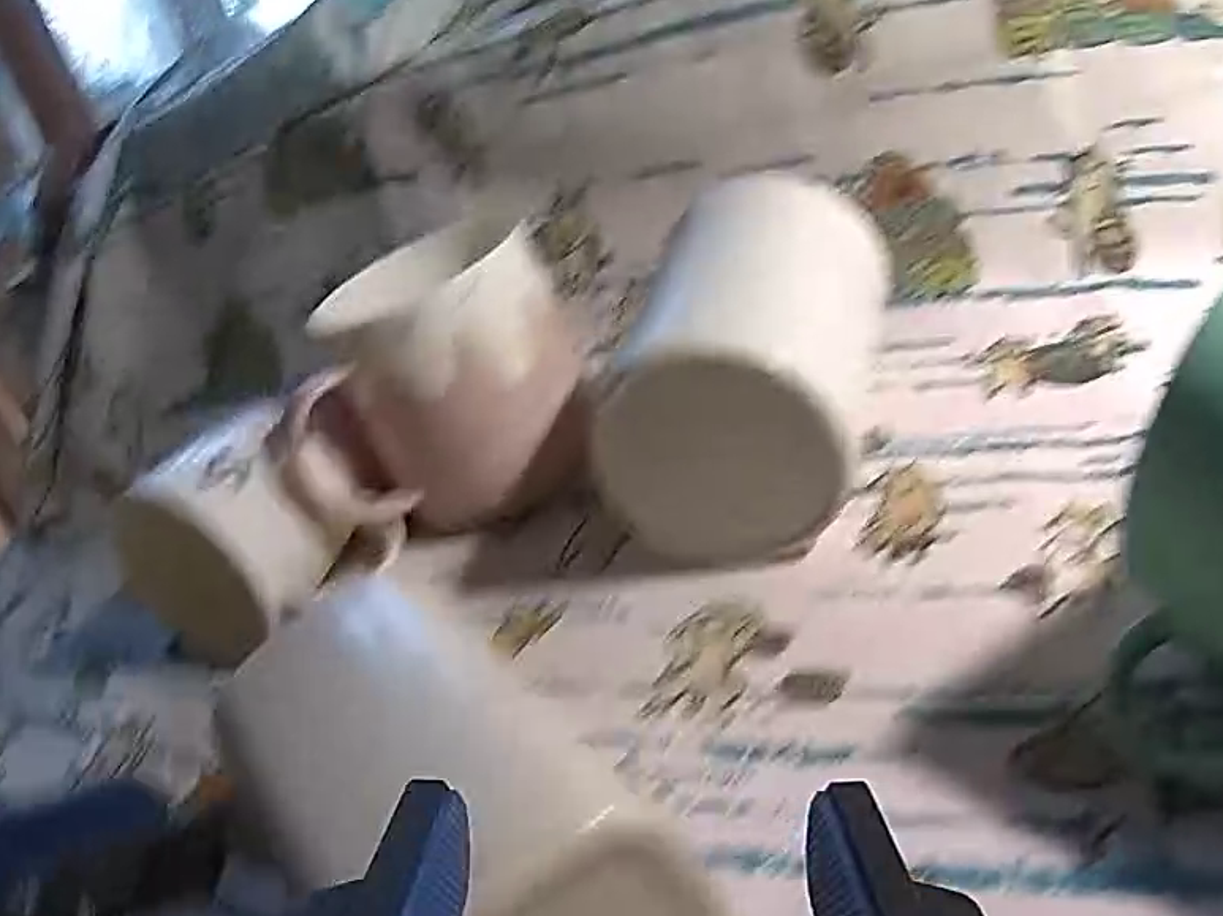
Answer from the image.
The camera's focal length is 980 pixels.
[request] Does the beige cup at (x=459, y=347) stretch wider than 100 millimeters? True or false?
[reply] False
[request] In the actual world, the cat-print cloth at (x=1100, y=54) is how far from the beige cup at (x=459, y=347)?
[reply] 261 millimeters
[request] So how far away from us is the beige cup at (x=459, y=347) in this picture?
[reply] 309 millimeters
